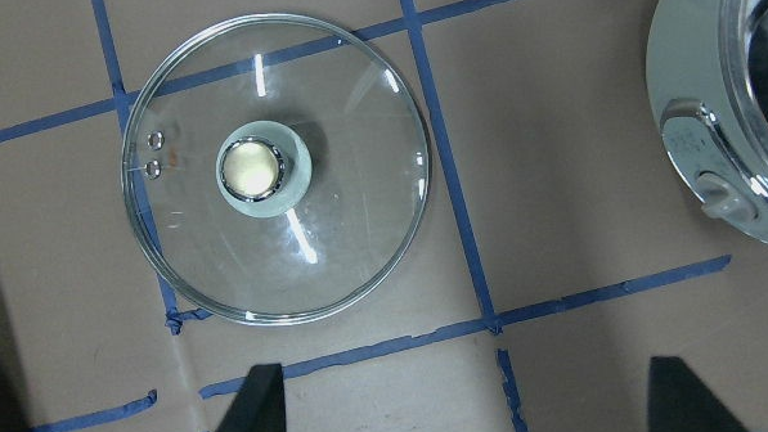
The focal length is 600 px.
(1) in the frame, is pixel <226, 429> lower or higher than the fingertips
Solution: Lower
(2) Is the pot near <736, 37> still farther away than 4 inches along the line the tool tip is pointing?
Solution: Yes
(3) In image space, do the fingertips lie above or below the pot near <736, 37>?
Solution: Below
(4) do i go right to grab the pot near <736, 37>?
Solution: Yes
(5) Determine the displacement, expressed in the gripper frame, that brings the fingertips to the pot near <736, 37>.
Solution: 6.4 inches right, then 4.3 inches up, then 6.9 inches forward
